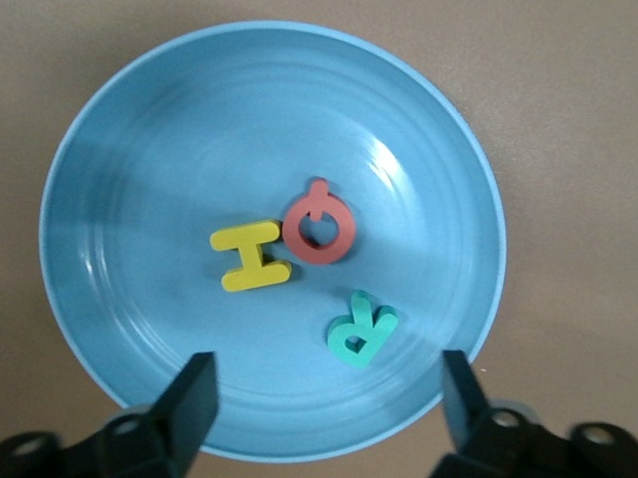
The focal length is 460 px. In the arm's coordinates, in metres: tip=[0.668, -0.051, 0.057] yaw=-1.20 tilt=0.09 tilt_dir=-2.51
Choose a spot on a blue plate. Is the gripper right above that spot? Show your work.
Blue plate: at (212, 132)
Where the gripper would land: (333, 297)
Gap right in the image ≈ -0.052 m
Gap up in the image ≈ 0.080 m
Image right, in the arm's axes = (cos(yaw), sin(yaw)) = (cos(-1.20), sin(-1.20)) = (0.362, -0.932)
Image up, in the arm's axes = (-sin(yaw), cos(yaw)) = (0.932, 0.362)
Move = gap right × image right + gap up × image up = -0.052 × (0.362, -0.932) + 0.080 × (0.932, 0.362) = (0.056, 0.077) m
Goal = tip + move = (0.668, -0.051) + (0.056, 0.077) = (0.724, 0.026) m
Distance to move = √(0.056² + 0.077²) = 0.095 m
Lined up (within 0.02 m)? 0.095 ≥ 0.02, so no
